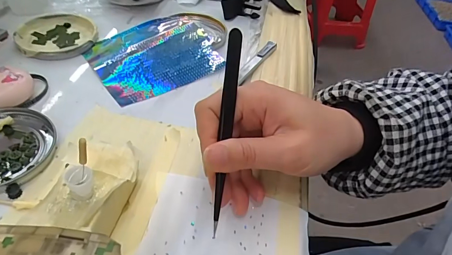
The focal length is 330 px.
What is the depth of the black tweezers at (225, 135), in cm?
21.8
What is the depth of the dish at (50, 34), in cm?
35.9
